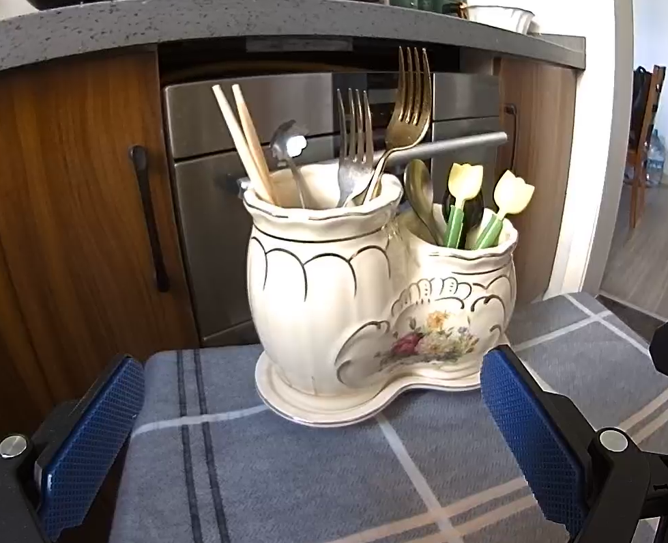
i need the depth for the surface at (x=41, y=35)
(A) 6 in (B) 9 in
B
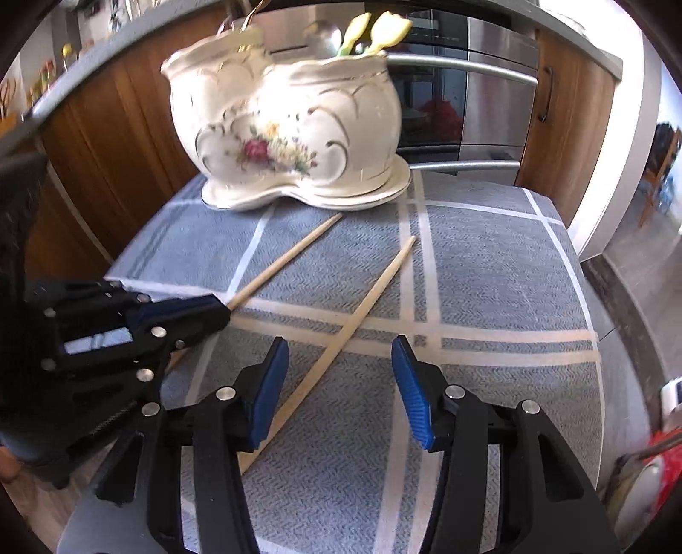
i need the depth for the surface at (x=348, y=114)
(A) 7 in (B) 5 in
B
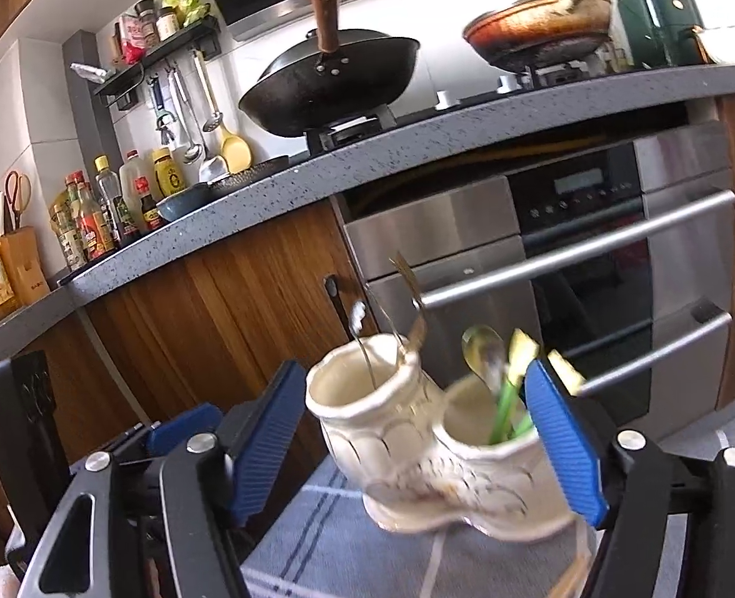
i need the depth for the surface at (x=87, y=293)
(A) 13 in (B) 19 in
B
